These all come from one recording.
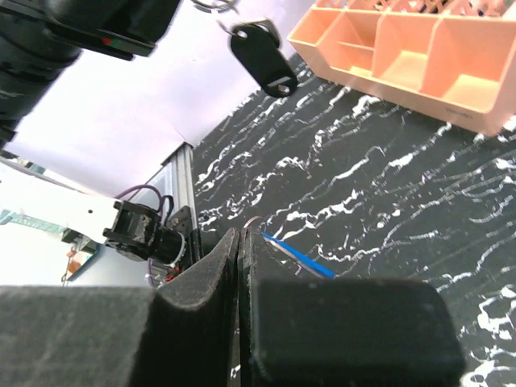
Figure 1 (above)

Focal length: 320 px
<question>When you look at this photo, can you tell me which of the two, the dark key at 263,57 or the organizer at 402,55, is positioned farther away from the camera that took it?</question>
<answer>The organizer</answer>
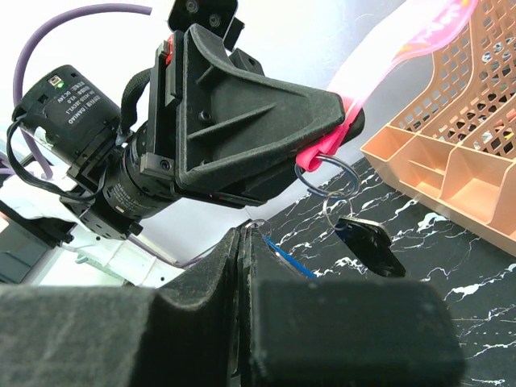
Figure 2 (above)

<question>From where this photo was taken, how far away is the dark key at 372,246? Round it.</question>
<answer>14 centimetres</answer>
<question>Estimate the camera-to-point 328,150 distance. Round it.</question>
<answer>13 centimetres</answer>
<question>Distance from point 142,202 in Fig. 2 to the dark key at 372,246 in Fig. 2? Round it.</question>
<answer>17 centimetres</answer>
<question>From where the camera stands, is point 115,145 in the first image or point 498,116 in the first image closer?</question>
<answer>Point 498,116 in the first image</answer>
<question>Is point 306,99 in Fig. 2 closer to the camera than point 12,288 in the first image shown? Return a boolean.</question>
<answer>False</answer>
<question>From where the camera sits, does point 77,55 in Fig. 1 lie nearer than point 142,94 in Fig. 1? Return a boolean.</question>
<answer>True</answer>
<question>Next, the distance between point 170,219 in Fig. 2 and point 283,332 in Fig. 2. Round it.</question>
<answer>86 centimetres</answer>
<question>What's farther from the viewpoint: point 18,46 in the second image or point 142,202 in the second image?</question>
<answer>Point 18,46 in the second image</answer>
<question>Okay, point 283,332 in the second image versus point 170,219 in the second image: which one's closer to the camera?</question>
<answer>Point 283,332 in the second image</answer>
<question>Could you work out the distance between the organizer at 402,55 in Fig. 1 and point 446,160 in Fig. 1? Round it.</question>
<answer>17 centimetres</answer>
